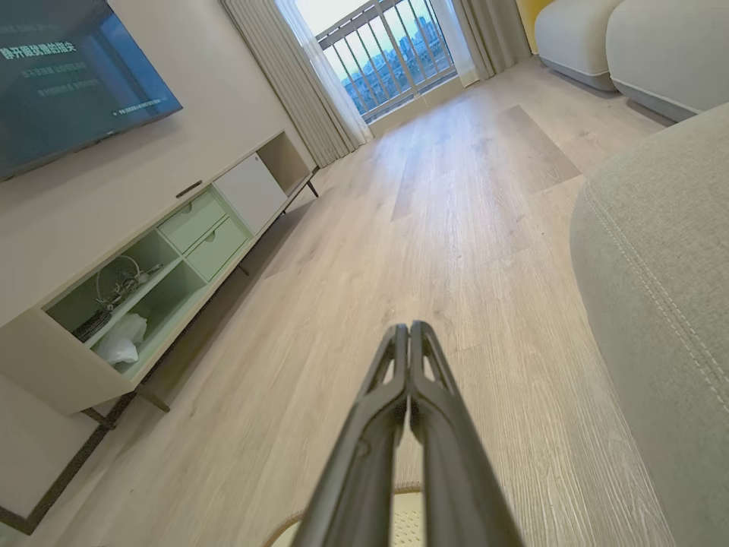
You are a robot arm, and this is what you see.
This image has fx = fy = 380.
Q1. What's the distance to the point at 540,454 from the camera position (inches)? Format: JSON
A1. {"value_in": 21.0}

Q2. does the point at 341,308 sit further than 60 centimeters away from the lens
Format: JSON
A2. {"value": true}

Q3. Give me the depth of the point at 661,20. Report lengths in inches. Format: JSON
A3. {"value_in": 32.1}

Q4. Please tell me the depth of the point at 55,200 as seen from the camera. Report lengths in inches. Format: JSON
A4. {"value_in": 61.8}

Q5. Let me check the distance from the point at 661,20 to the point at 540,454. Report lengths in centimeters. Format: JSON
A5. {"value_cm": 104.4}

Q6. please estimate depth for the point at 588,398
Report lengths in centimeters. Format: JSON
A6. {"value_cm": 55.2}

